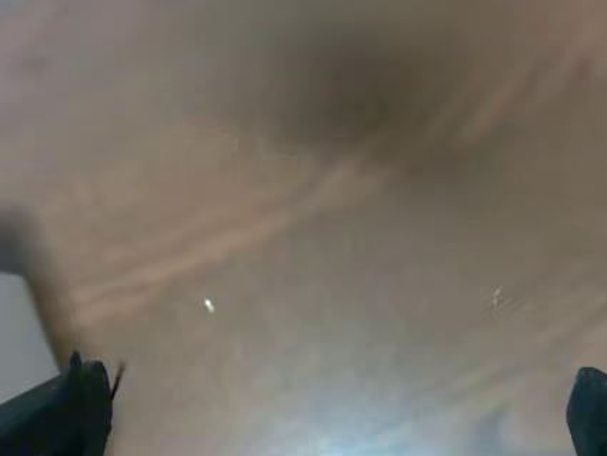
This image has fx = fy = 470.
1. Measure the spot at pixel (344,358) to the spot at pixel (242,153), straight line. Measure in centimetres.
Around 17.8 cm.
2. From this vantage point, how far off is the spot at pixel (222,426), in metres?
Looks like 0.340 m.
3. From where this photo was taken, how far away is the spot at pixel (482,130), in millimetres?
340 mm, roughly.
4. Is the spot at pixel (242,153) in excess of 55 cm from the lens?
Nope
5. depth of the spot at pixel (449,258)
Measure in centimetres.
32.8 cm.
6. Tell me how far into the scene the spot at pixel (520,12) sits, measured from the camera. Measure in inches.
I'd say 13.8 in.
